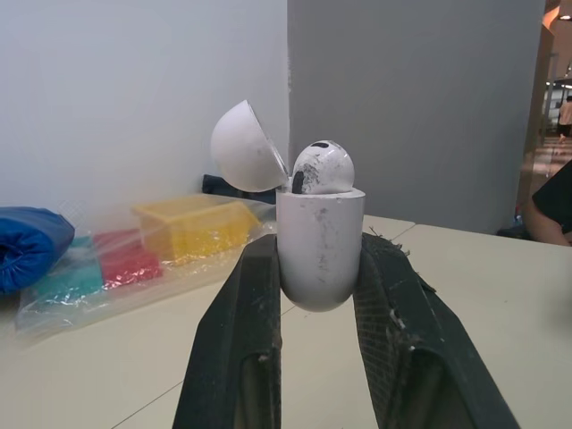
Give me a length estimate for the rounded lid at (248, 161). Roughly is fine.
It comes to about 2 cm.

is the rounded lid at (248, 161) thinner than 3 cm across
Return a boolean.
True

